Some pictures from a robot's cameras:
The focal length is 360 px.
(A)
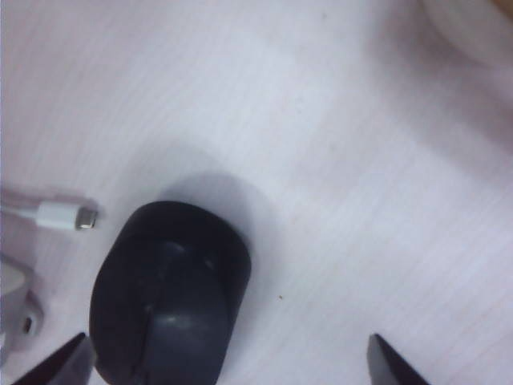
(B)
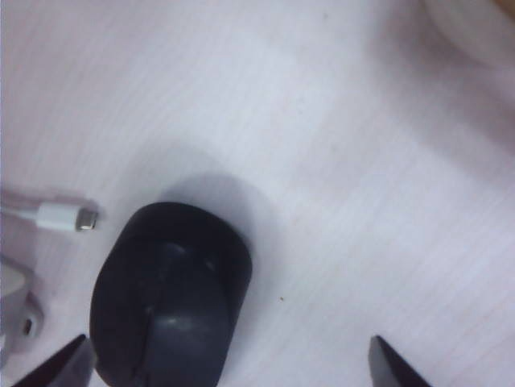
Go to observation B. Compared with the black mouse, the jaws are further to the right in the image.
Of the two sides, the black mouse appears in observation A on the left.
